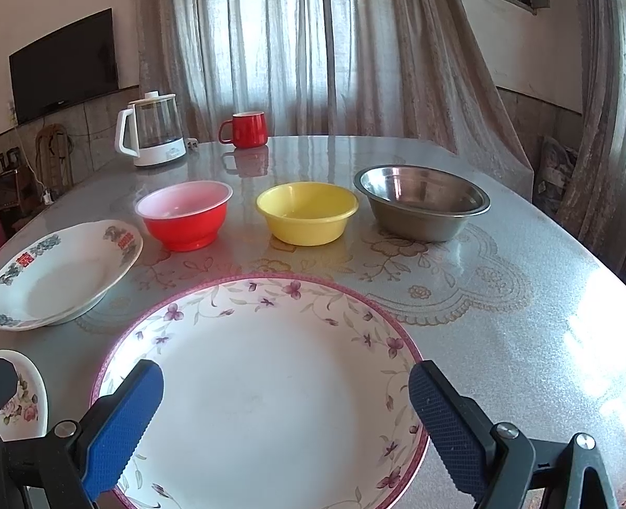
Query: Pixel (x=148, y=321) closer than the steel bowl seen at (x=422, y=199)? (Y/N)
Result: Y
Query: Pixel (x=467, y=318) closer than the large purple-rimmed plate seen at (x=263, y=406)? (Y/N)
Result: N
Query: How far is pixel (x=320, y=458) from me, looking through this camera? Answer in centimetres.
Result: 14.9 centimetres
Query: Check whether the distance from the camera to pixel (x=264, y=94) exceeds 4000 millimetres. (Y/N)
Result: N
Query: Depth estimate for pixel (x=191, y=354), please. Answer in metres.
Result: 0.209 metres
